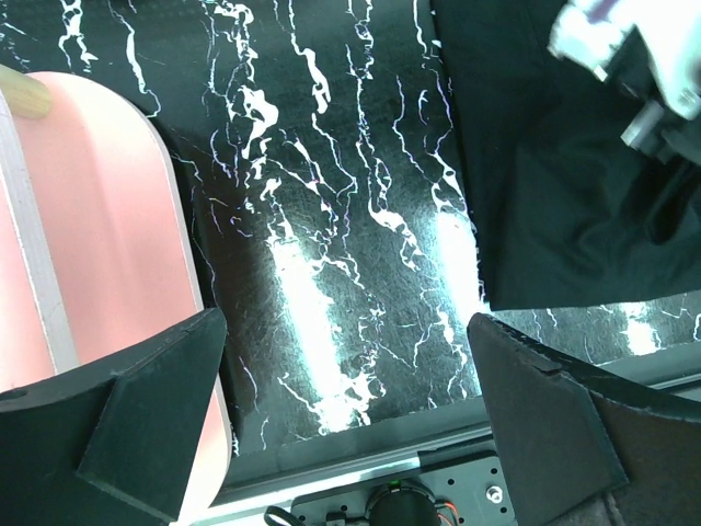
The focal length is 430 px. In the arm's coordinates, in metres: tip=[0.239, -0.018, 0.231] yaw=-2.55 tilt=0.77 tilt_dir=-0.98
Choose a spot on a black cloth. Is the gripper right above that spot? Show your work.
Black cloth: pixel (585, 221)
Going straight down, the gripper lands at: (349, 265)
Gap right in the image ≈ 0.200 m
Gap up in the image ≈ 0.040 m
Image right, in the arm's axes = (cos(yaw), sin(yaw)) = (cos(-2.55), sin(-2.55)) = (-0.830, -0.558)
Image up, in the arm's axes = (-sin(yaw), cos(yaw)) = (0.558, -0.830)
Move = gap right * image right + gap up * image up = 0.200 * (-0.830, -0.558) + 0.040 * (0.558, -0.830) = (-0.144, -0.145) m
Target = tip + move = (0.239, -0.018) + (-0.144, -0.145) = (0.095, -0.163) m
Length of the move = sqrt((-0.144)^2 + (-0.145)^2) = 0.204 m
Lined up (within 0.02 m)? 0.204 >= 0.02, so no
